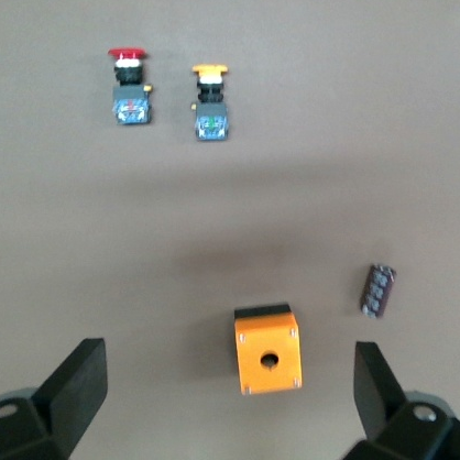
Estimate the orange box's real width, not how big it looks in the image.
To fit around the orange box, the fingers should spread 0.073 m.

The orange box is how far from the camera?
Seen from the camera, the orange box lies at a depth of 0.491 m.

